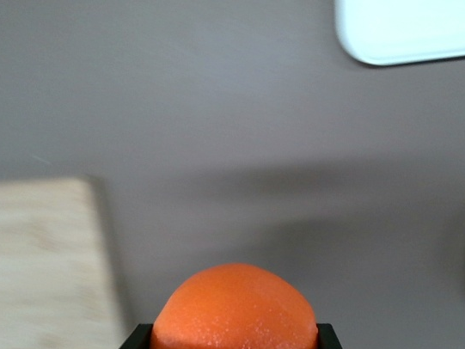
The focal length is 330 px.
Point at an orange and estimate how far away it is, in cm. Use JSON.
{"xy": [234, 347], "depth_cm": 12.4}
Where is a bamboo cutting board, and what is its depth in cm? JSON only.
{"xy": [49, 309], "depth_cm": 35.3}
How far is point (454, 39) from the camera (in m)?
0.282
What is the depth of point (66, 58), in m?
0.297
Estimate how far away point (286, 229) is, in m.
0.335
